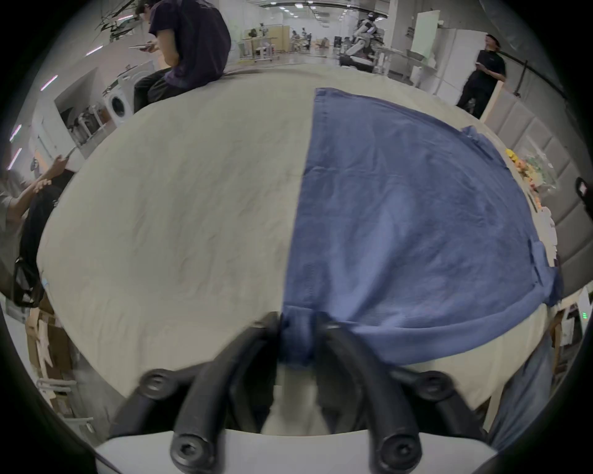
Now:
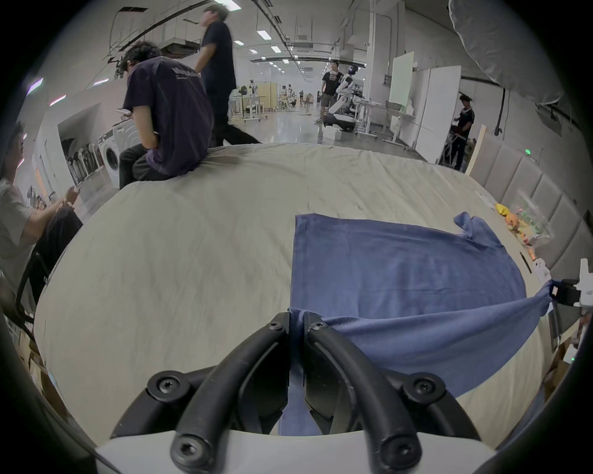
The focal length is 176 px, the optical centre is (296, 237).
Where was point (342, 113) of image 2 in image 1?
[360, 57]
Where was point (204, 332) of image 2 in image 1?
[229, 144]
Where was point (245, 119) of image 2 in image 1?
[256, 60]
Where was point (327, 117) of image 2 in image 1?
[344, 59]
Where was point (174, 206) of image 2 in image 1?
[198, 98]
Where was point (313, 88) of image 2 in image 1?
[329, 33]
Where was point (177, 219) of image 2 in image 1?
[203, 102]
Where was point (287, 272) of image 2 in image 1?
[310, 112]
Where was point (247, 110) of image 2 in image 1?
[258, 52]
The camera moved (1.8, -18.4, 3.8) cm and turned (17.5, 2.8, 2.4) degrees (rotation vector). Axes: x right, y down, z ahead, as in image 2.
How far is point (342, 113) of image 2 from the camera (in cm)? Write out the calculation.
In image 1: (360, 57)
Lens distortion: too large to triangulate
Depth ≈ 310.6 cm
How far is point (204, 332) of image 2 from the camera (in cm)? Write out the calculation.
In image 1: (229, 144)
Lens distortion: too large to triangulate
Depth ≈ 19.4 cm
